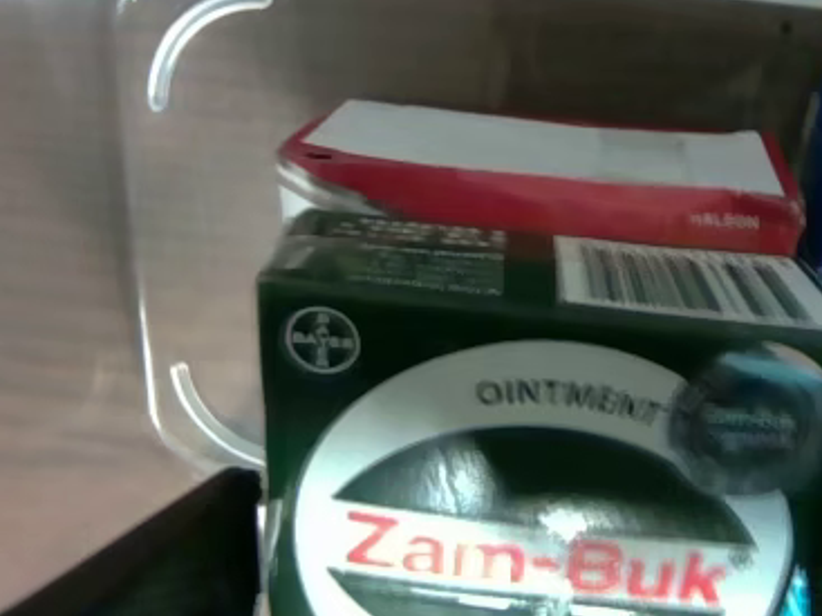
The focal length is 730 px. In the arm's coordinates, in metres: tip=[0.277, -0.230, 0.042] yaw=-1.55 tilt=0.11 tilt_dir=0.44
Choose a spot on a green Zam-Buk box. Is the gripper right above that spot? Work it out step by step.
Green Zam-Buk box: at (552, 397)
Spot straight below the gripper: (508, 503)
Offset right in the picture ≈ 0.005 m
Offset up in the picture ≈ 0.025 m
Picture right, in the arm's axes = (cos(yaw), sin(yaw)) = (cos(-1.55), sin(-1.55)) = (0.021, -1.000)
Picture up, in the arm's axes = (-sin(yaw), cos(yaw)) = (1.000, 0.021)
Move = offset right × picture right + offset up × picture up = 0.005 × (0.021, -1.000) + 0.025 × (1.000, 0.021) = (0.025, -0.004) m
New position = tip + move = (0.277, -0.230) + (0.025, -0.004) = (0.302, -0.234) m
Distance to move = √(0.025² + (-0.004)²) = 0.025 m
Lined up (within 0.02 m)? 0.025 ≥ 0.02, so no
